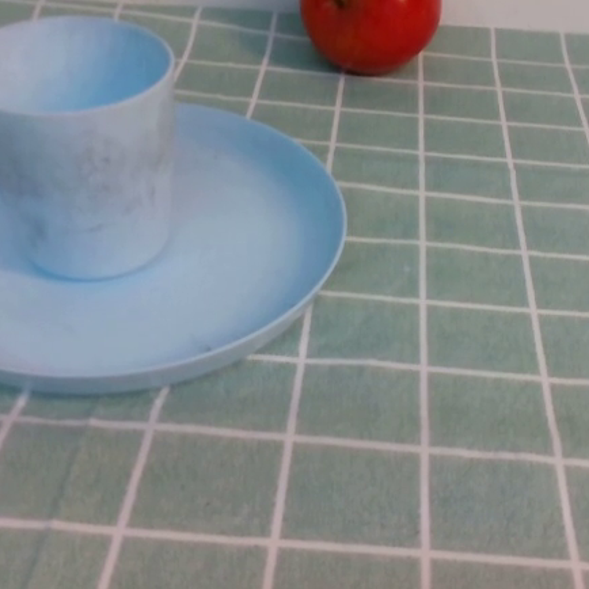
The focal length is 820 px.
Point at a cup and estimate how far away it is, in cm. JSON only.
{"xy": [83, 144], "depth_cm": 29.4}
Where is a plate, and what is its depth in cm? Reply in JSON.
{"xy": [240, 253], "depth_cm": 37.4}
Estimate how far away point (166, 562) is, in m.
0.273
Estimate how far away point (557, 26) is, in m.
0.579
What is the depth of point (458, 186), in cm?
43.4
